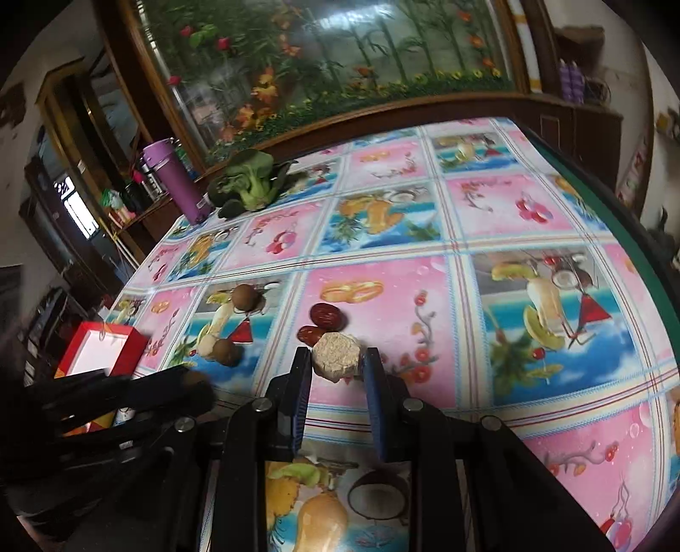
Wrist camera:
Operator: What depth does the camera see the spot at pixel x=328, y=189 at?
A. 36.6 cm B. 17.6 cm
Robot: A.
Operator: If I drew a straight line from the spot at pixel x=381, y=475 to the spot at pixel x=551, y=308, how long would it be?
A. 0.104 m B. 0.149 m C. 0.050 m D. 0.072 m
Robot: B.
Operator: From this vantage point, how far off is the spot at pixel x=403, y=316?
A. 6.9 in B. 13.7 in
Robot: A.
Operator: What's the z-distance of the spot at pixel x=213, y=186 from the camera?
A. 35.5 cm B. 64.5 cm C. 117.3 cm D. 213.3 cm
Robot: A.
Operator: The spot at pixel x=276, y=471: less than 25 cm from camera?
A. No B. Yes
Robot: B.
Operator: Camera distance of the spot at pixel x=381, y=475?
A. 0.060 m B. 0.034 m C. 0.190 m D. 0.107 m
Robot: D.
